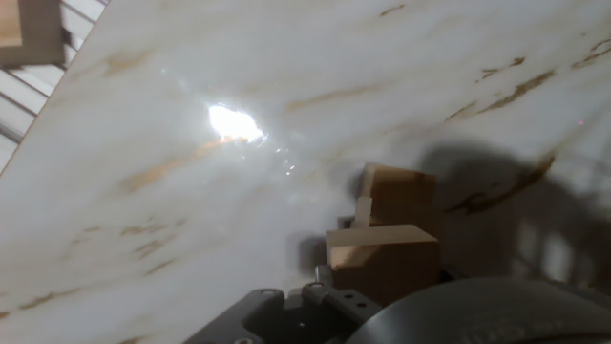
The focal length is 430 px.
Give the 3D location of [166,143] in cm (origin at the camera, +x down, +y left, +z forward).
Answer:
(-2.5, 12.2, 36.5)

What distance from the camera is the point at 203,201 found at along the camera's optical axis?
369 millimetres

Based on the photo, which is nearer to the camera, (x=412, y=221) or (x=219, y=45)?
(x=412, y=221)

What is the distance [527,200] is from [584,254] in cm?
7.4

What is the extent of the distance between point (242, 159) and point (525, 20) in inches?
10.82

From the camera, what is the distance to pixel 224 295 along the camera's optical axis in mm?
373

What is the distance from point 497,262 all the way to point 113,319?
0.338 meters

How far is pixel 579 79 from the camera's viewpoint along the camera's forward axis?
0.384 m

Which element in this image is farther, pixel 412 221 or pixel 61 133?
pixel 61 133

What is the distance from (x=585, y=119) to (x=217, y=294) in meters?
0.360

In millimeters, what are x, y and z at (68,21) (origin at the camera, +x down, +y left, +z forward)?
(-126, 201, 358)

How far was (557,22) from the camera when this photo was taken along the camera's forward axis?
0.381m

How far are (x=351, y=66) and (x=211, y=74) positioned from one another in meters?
0.120

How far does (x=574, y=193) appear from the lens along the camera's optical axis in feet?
1.276

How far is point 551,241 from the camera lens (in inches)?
15.34

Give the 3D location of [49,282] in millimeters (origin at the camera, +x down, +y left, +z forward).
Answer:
(91, 220, 364)

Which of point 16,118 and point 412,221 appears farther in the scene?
point 16,118

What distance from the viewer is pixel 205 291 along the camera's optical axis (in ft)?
1.220

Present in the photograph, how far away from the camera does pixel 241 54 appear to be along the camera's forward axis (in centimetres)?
36.5

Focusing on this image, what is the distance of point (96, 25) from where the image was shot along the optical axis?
35.8 cm

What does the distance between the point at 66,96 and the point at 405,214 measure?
0.290 m
